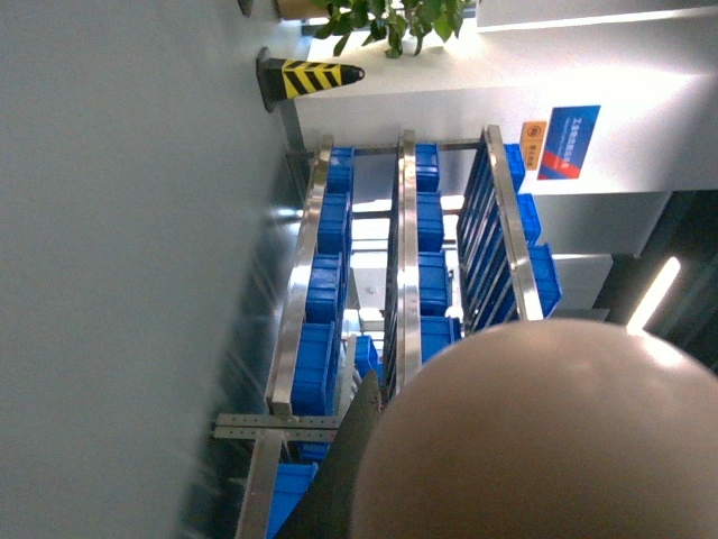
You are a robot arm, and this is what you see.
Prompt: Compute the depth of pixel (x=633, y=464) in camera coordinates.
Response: 0.068m

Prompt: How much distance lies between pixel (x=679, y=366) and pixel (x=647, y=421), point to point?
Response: 0.016m

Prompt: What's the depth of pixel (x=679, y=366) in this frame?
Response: 0.080m

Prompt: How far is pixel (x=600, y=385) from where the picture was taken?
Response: 0.076m

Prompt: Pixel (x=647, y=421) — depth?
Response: 0.071m

